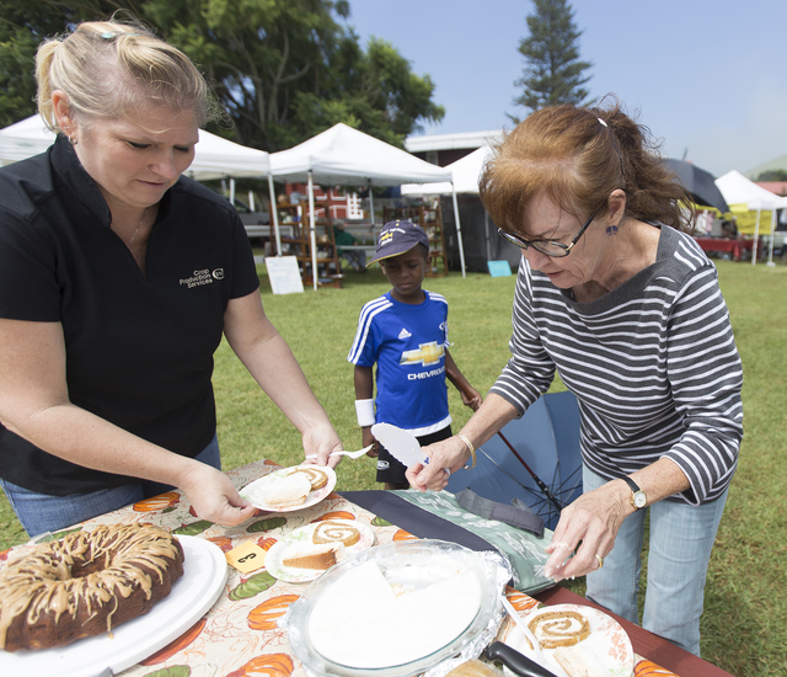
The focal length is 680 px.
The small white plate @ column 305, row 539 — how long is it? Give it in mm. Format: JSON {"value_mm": 176}
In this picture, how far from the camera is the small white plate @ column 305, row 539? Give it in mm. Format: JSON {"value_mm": 1105}
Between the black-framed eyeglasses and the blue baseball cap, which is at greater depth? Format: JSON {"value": "blue baseball cap"}
